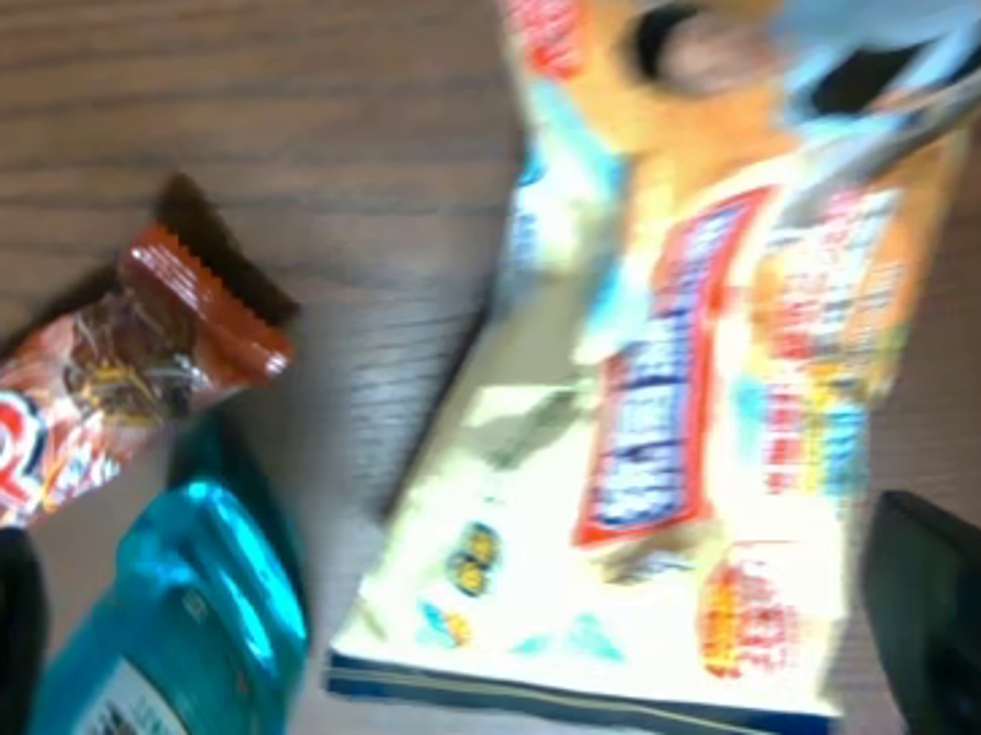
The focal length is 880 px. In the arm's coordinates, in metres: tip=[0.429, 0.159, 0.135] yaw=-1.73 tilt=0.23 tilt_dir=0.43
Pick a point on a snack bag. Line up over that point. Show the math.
Snack bag: pixel (152, 352)
Where the gripper would land: (501, 280)
Gap right in the picture ≈ -0.088 m
Gap up in the picture ≈ -0.018 m
Picture right, in the arm's axes = (cos(yaw), sin(yaw)) = (cos(-1.73), sin(-1.73)) = (-0.159, -0.987)
Picture up, in the arm's axes = (-sin(yaw), cos(yaw)) = (0.987, -0.159)
Move = gap right × picture right + gap up × picture up = -0.088 × (-0.159, -0.987) + (-0.018) × (0.987, -0.159) = (-0.004, 0.090) m
New position = tip + move = (0.429, 0.159) + (-0.004, 0.090) = (0.425, 0.249) m
Length of the move = √((-0.004)² + 0.090²) = 0.090 m
Lined up to begin with (within 0.02 m)? 0.090 ≥ 0.02, so no
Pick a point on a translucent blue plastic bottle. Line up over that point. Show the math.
Translucent blue plastic bottle: pixel (171, 679)
Where the gripper would land: (501, 280)
Gap right in the picture ≈ -0.071 m
Gap up in the picture ≈ -0.085 m
Picture right, in the arm's axes = (cos(yaw), sin(yaw)) = (cos(-1.73), sin(-1.73)) = (-0.159, -0.987)
Picture up, in the arm's axes = (-sin(yaw), cos(yaw)) = (0.987, -0.159)
Move = gap right × picture right + gap up × picture up = -0.071 × (-0.159, -0.987) + (-0.085) × (0.987, -0.159) = (-0.073, 0.084) m
New position = tip + move = (0.429, 0.159) + (-0.073, 0.084) = (0.356, 0.243) m
Length of the move = √((-0.073)² + 0.084²) = 0.111 m
Lined up to begin with (within 0.02 m)? 0.111 ≥ 0.02, so no
